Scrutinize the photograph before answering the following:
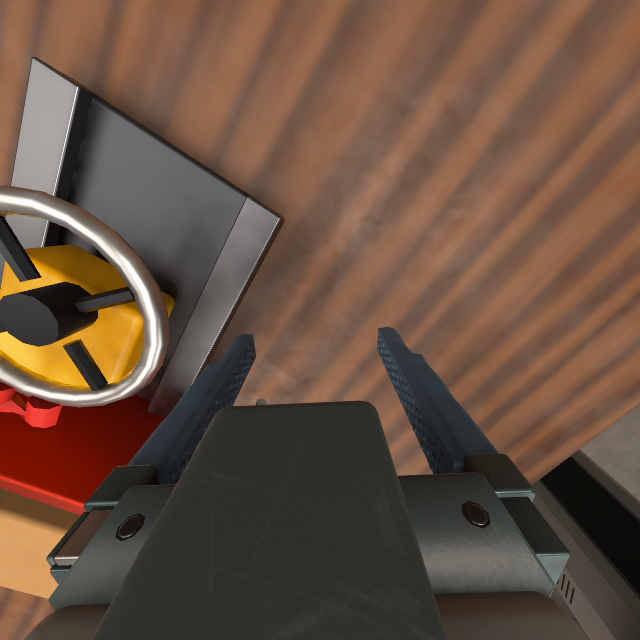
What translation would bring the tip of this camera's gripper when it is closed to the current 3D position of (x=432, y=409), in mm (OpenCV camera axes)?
(43, 17, -77)

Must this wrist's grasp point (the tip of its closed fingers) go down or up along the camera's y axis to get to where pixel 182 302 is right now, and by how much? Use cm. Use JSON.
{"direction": "up", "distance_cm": 3.1}

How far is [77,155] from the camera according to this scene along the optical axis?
18.8cm

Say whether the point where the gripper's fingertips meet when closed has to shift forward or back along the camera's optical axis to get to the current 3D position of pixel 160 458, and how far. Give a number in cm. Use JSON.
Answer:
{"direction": "back", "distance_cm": 9.1}

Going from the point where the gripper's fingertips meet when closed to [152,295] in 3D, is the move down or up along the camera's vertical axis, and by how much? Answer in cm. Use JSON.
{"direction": "up", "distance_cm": 2.7}

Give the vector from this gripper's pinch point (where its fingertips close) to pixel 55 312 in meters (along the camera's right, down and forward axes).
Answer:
(-0.125, -0.018, -0.045)

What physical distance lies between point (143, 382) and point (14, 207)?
9.7 centimetres

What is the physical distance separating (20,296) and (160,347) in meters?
0.062

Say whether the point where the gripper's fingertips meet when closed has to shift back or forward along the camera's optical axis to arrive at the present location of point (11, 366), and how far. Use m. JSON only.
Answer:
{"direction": "back", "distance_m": 0.022}

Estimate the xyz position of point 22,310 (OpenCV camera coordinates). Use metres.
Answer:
(-0.142, -0.005, 0.121)

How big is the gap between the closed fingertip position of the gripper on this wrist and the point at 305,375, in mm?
129

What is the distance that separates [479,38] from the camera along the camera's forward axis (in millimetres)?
184

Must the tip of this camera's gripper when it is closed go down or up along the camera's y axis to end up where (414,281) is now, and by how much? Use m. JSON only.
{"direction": "up", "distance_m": 0.052}

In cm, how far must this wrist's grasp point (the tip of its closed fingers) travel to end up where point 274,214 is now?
10.3

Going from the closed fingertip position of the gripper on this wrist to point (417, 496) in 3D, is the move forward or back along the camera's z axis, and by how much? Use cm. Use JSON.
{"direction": "back", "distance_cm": 11.5}

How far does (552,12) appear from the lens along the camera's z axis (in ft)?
0.587

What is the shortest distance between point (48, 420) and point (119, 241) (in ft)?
0.396

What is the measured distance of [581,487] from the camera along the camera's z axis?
2.133ft

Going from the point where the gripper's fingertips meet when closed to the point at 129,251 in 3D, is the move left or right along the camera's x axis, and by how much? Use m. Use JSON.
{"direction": "left", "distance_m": 0.088}

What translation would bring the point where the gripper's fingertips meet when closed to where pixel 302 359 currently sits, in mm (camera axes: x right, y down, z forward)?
(-16, 29, 111)
